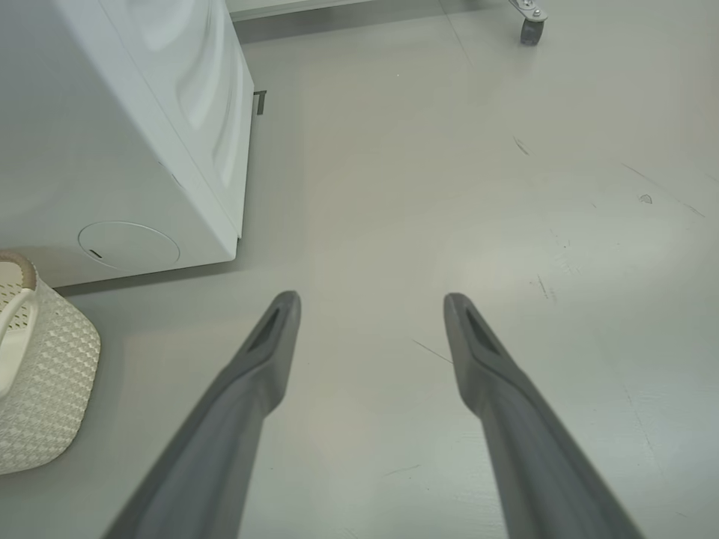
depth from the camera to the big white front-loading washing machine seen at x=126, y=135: 30.2 centimetres
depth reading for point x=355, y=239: 51.3 centimetres
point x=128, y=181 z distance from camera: 34.3 centimetres
